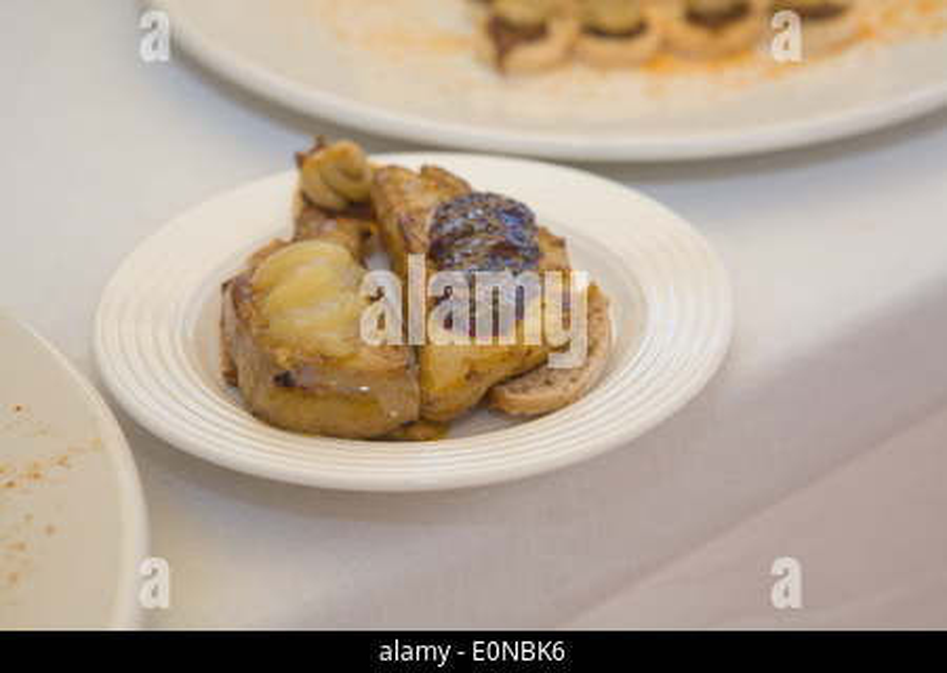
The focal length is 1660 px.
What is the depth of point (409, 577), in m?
0.463
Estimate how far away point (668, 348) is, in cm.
48.8
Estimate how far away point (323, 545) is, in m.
0.461
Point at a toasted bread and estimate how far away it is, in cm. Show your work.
Pixel: (560, 379)
Edges: (508, 413), (611, 324)
Size in pixels = sqrt((611 - 508)^2 + (413 - 324)^2) = 136 px
Physical size: about 3.9 cm
Depth = focal length * physical size / size in pixels = 1660 * 3.9 / 136 = 47.6 cm
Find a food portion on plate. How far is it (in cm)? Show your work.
Pixel: (407, 314)
Edges: (226, 301), (605, 310)
Size in pixels = sqrt((605 - 226)^2 + (310 - 301)^2) = 379 px
Physical size: about 11.0 cm
Depth = focal length * physical size / size in pixels = 1660 * 11.0 / 379 = 48.2 cm
